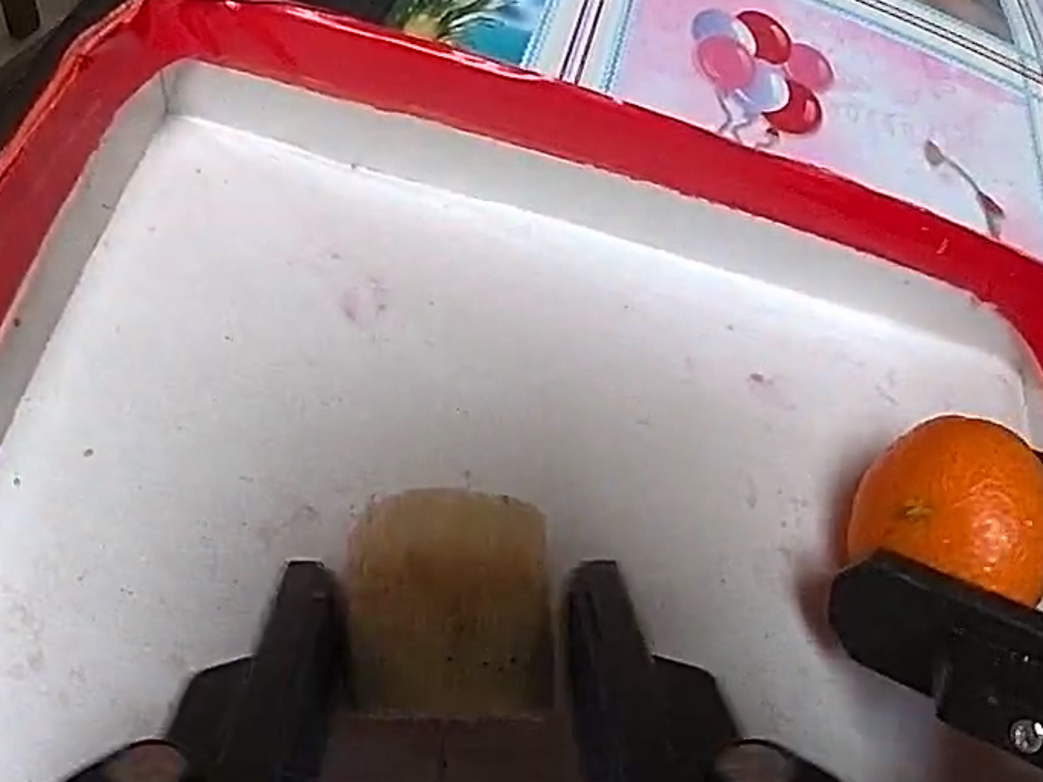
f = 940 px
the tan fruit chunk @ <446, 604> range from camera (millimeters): 107
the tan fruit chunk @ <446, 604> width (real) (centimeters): 2.6
